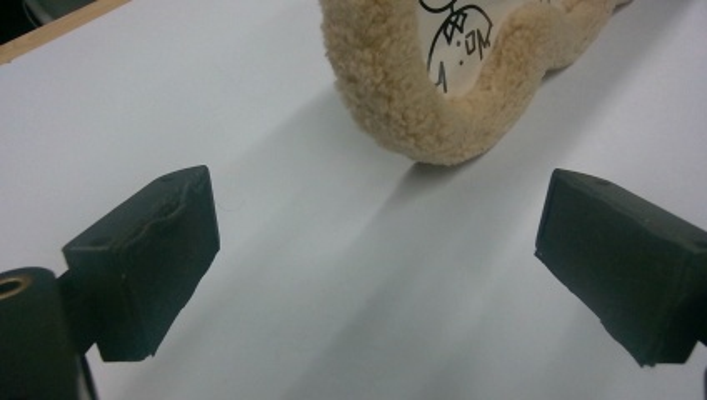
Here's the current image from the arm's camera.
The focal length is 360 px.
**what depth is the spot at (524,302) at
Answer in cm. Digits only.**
13.0

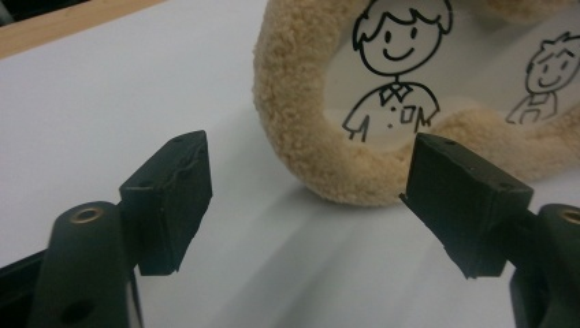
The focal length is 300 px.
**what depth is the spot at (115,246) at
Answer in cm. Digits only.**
6.1

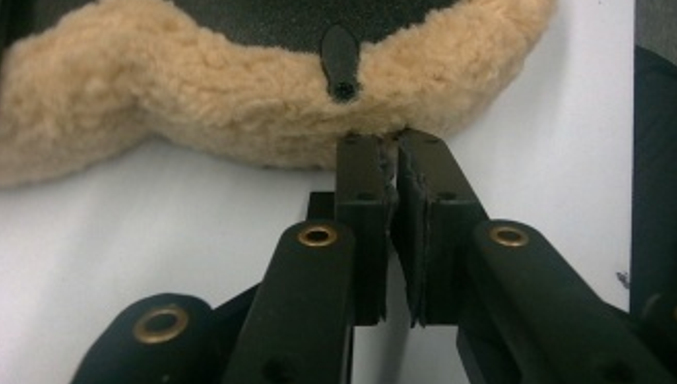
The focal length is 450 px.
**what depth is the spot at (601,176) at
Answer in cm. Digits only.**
11.3

